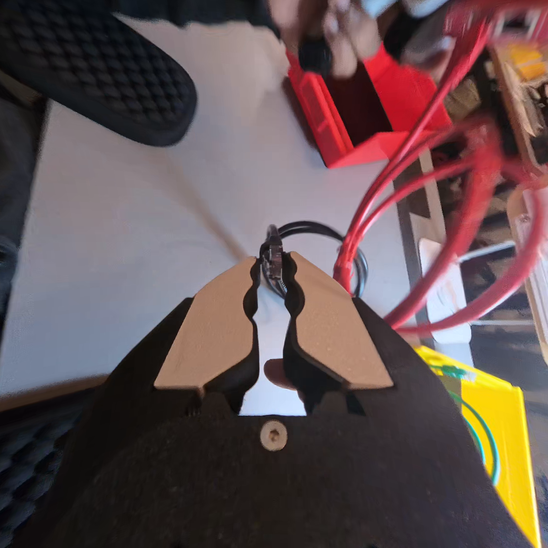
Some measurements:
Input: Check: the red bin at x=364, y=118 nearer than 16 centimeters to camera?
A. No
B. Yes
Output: A. No
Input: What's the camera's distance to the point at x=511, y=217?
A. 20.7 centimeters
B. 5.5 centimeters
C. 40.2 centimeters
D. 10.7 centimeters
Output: C. 40.2 centimeters
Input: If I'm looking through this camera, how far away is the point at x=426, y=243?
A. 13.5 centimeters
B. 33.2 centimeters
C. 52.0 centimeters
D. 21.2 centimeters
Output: C. 52.0 centimeters
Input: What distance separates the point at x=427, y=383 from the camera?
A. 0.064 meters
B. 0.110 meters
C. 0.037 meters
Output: A. 0.064 meters
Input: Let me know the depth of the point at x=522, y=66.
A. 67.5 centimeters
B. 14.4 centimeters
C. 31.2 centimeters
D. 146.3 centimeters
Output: D. 146.3 centimeters
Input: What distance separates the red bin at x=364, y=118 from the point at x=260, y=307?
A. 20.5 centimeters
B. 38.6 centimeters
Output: B. 38.6 centimeters
